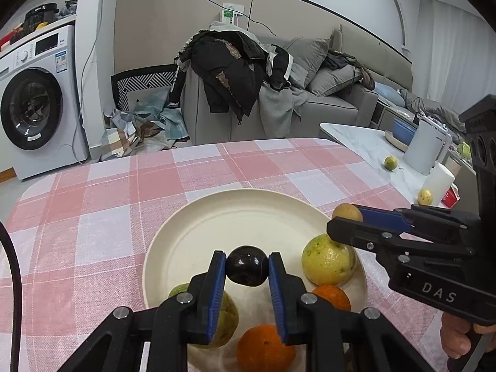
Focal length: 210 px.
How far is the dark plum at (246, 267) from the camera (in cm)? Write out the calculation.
Actual size ≈ 2.3 cm
Endpoints: (246, 286), (248, 245)
Size in pixels = √((248 - 246)² + (286 - 245)²) = 41 px
Distance from the camera = focal length × actual size / size in pixels = 210 × 2.3 / 41 = 11.8 cm
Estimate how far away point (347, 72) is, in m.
1.163
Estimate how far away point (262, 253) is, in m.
0.115
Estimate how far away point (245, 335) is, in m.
0.120
